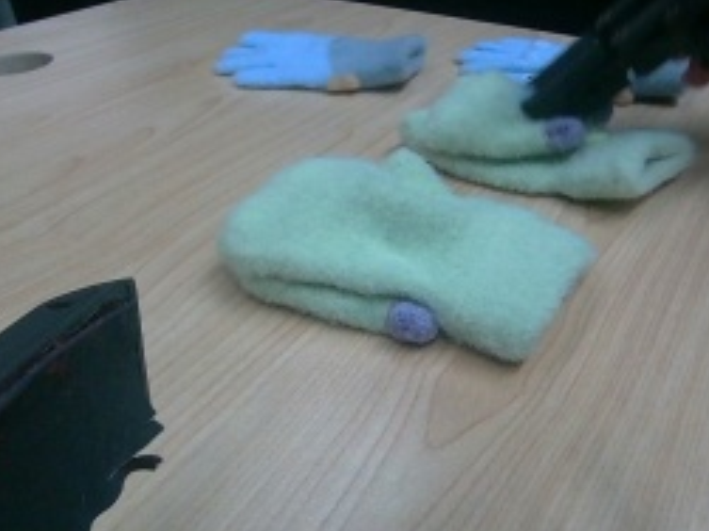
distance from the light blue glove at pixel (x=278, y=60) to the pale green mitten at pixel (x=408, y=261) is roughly 23.5 cm
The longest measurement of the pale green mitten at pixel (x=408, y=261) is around 10.6 cm.
